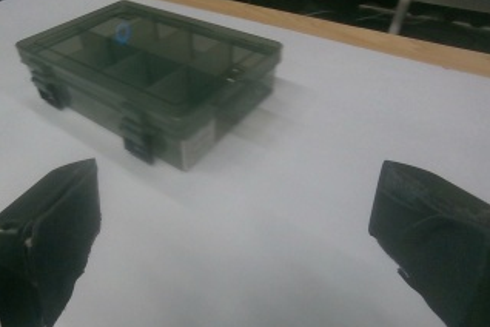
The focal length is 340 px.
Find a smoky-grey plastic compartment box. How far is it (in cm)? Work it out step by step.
Location: (162, 64)
Endpoints: (17, 48), (248, 111)
Size in pixels = √((248 − 17)² + (111 − 48)²) = 239 px
Physical size ≈ 21.3 cm
Distance from the camera = focal length × physical size / size in pixels = 340 × 21.3 / 239 = 30.3 cm
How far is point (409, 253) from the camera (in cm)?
7.4
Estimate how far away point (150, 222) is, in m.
0.212
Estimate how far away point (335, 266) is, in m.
0.184
